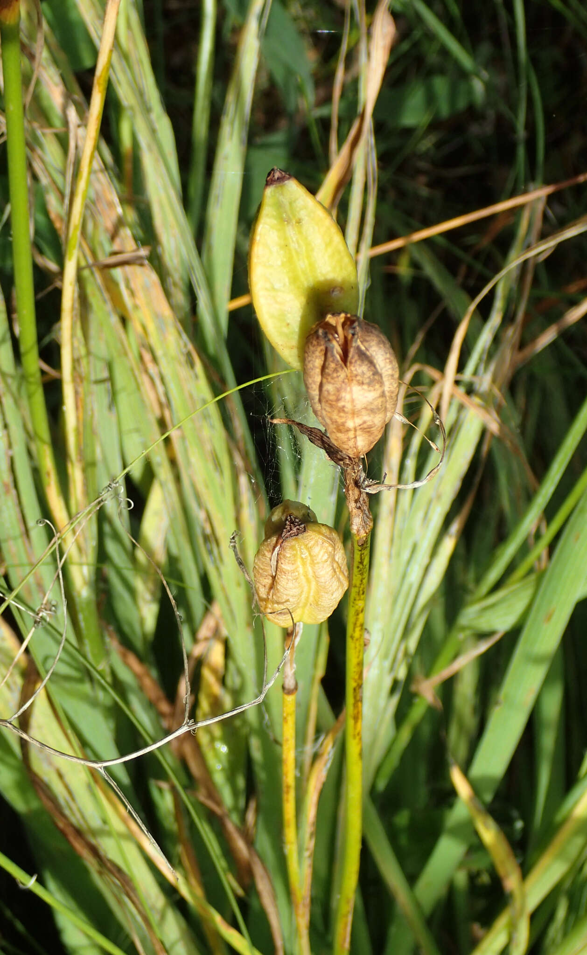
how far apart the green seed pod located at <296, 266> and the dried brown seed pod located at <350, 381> roughly 0.036 metres
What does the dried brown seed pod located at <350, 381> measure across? About 0.020 metres across.
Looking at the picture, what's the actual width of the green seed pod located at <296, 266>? I'd estimate 0.025 metres.
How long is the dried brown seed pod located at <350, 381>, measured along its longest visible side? Somewhere around 0.031 metres.
